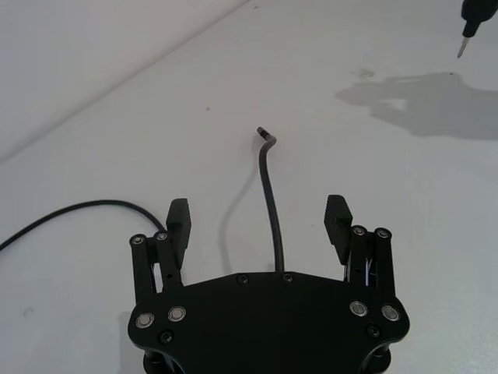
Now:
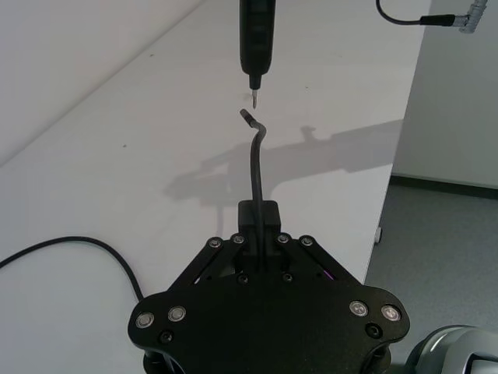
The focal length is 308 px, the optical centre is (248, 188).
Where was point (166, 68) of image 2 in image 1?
[270, 24]
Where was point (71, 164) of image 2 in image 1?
[153, 125]
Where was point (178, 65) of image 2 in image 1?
[284, 21]
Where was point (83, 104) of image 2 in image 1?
[176, 59]
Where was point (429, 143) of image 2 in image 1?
out of view
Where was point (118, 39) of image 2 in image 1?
out of view
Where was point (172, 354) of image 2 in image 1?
on the gripper
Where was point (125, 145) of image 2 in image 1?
[211, 111]
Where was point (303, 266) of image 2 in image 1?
on the gripper
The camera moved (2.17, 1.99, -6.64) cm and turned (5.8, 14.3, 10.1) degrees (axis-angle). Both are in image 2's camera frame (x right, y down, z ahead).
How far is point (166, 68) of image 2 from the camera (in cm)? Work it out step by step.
Same point in image 1: (270, 24)
Lens distortion: small
Corrected for the turn = (270, 24) rotated by (-5.8, -14.3, -10.1) degrees = (168, 64)
Shift in y = 64 - 68 = -4 px, too small to triangulate
Depth by eye ~ 54.8 cm
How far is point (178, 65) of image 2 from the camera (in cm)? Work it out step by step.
Same point in image 1: (284, 21)
Lens distortion: small
Corrected for the turn = (284, 21) rotated by (-5.8, -14.3, -10.1) degrees = (181, 61)
Shift in y = 61 - 65 = -4 px, too small to triangulate
Depth by eye ~ 55.2 cm
